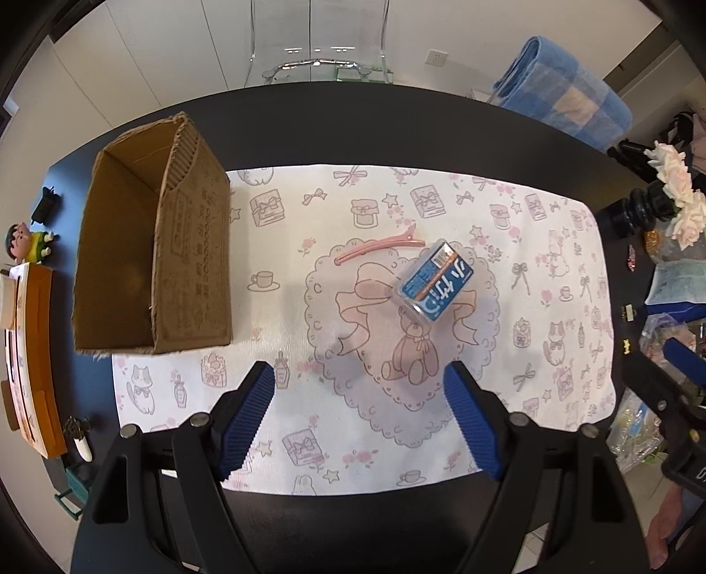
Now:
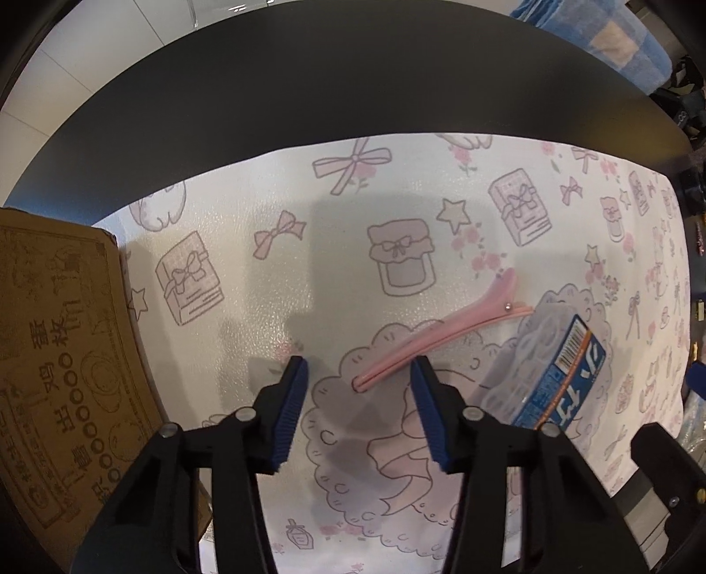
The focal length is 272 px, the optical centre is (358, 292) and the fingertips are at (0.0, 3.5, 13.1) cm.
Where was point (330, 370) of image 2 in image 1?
[325, 253]
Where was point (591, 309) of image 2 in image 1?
[474, 259]
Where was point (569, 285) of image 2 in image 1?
[455, 242]
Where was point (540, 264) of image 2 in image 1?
[435, 228]
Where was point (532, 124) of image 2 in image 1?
[451, 164]
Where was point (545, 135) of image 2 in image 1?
[456, 170]
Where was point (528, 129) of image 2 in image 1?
[446, 166]
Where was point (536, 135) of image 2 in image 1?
[449, 170]
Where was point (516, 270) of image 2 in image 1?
[419, 228]
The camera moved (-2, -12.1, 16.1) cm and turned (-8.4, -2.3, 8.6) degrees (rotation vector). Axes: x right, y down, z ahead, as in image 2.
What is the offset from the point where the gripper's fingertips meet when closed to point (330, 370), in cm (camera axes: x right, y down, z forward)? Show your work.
In image 1: (325, 253)
Lens distortion: small
Without the rotation = (325, 253) rotated by (8.4, 2.3, -8.6) degrees = (327, 216)
Shift in y = 216 - 370 = -154 px
Pixels from centre = 216 - 292 = -76 px
Depth = (focal length * move down - pixels from centre * move ahead) / shift = (272 * (-12.1) - (-76) * 16.1) / (-154) = (-3291.2 - (-1223.6)) / (-154) = -2067.6 / (-154) = 13.4 cm
Right of the camera ≈ -1.4 cm
Down from the camera ≈ 4.0 cm
From the fingertips = (right, down, depth) - fingertips = (-1.4, 4.0, 13.4) - (0.0, 3.5, 13.1) = (-1.4, 0.5, 0.3) cm
Between the fingers? yes
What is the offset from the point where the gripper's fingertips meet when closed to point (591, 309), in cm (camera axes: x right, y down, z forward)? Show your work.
In image 1: (474, 259)
Lens distortion: too large to triangulate
Depth ≈ 13.9 cm
Right of the camera ≈ 16.4 cm
Down from the camera ≈ 1.2 cm
From the fingertips = (right, down, depth) - fingertips = (16.4, 1.2, 13.9) - (0.0, 3.5, 13.1) = (16.4, -2.3, 0.8) cm
Between the fingers? no
